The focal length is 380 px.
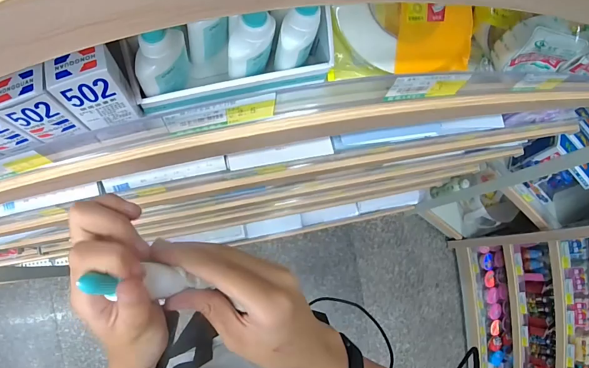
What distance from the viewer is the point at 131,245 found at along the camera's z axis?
193mm

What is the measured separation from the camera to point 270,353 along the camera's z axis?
0.753ft

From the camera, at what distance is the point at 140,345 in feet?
0.670

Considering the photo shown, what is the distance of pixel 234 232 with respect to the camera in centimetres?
120.0

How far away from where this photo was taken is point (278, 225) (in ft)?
4.126

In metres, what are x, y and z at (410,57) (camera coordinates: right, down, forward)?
(0.101, -0.104, 0.298)

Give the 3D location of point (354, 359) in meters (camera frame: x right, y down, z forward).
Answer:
(0.055, 0.138, 0.286)

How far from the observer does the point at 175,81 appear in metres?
0.259

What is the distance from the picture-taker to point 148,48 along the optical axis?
8.23 inches

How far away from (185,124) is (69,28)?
0.154m

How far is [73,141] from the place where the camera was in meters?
0.245

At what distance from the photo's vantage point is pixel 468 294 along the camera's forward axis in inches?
55.75

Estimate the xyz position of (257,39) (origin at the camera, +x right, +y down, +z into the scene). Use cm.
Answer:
(-2.0, -9.2, 23.3)

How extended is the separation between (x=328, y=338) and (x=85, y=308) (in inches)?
6.89
